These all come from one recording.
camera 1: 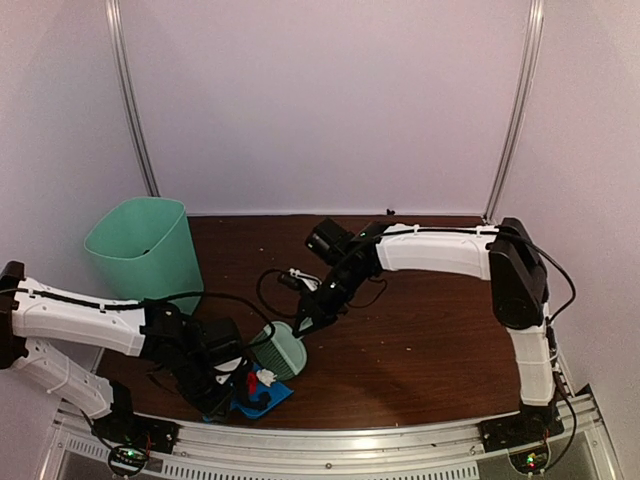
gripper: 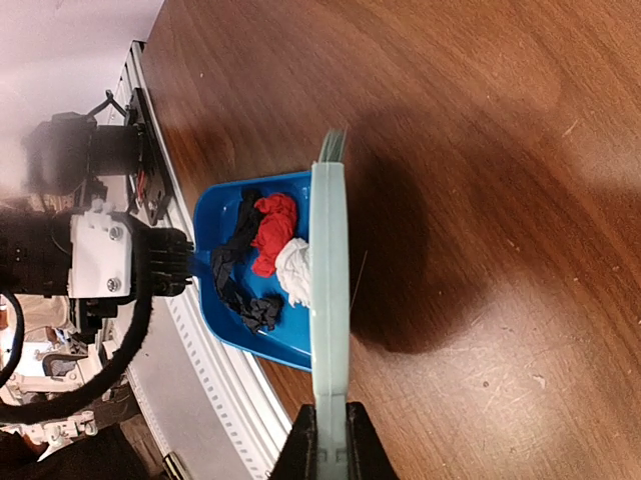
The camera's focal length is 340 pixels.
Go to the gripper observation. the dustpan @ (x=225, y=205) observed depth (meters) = 0.252
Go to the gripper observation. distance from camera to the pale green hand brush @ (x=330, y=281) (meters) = 0.088
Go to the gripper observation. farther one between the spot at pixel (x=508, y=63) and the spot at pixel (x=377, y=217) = spot at pixel (x=377, y=217)
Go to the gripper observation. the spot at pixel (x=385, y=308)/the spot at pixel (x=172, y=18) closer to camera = spot at pixel (x=385, y=308)
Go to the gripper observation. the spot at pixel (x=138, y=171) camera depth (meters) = 0.370
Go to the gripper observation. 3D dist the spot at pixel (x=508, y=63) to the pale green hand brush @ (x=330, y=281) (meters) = 0.121
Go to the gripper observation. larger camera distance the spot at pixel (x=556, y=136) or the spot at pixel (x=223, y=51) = spot at pixel (x=223, y=51)
